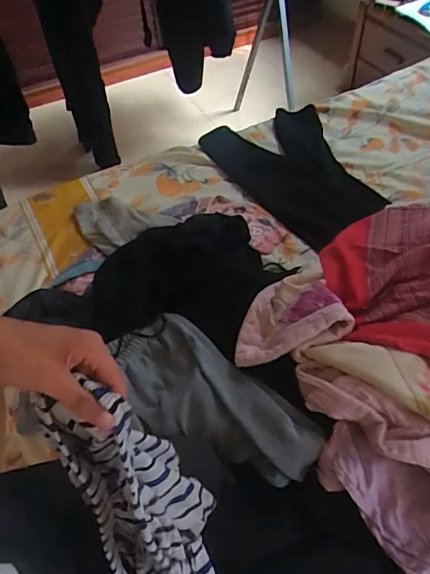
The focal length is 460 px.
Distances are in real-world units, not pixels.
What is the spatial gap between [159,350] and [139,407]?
11.5 centimetres

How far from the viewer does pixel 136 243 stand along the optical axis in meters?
1.034

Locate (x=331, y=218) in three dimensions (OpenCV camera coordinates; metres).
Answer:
(0.323, -0.188, 1.264)

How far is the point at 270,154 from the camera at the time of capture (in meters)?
1.354

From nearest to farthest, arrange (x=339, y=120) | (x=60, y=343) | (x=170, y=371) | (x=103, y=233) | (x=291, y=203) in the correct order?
(x=60, y=343) < (x=170, y=371) < (x=103, y=233) < (x=291, y=203) < (x=339, y=120)

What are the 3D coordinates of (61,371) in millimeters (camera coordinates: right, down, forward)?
(-114, 63, 338)

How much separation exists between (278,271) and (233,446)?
0.448 m

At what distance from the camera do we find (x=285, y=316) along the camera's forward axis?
0.837m

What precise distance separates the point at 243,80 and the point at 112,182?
1601 millimetres

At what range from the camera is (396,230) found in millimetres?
984

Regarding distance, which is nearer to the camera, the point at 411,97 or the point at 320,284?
the point at 320,284

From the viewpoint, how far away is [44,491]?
0.512 metres

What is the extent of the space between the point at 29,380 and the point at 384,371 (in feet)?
1.834

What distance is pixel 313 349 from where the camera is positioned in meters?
0.783

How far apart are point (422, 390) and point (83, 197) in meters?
0.923

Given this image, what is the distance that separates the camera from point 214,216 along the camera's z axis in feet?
3.489

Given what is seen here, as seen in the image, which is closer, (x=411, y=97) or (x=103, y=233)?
(x=103, y=233)

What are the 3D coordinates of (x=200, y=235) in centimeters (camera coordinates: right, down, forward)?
(-3.1, -11.1, 99.2)

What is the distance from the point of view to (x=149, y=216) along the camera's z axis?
1.114 metres

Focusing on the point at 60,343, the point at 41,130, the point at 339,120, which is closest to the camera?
the point at 60,343

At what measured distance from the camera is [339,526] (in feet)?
2.218

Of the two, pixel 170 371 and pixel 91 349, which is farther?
pixel 170 371

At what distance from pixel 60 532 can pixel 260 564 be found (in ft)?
0.980
